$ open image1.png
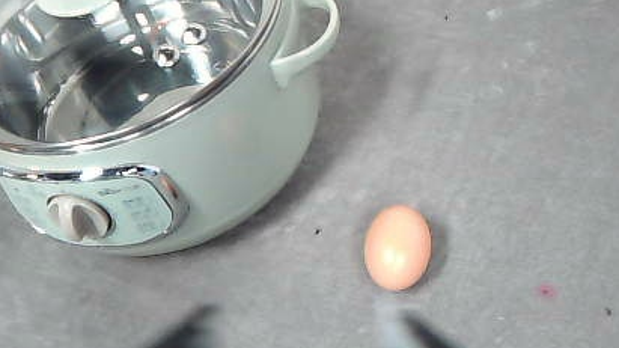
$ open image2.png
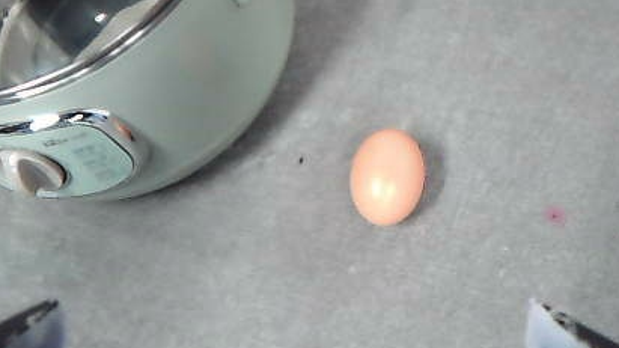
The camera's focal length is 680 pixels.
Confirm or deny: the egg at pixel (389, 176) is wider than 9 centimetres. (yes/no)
no
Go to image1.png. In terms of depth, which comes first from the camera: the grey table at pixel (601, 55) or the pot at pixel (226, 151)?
Between the grey table at pixel (601, 55) and the pot at pixel (226, 151), the one more in the foreground is the pot.
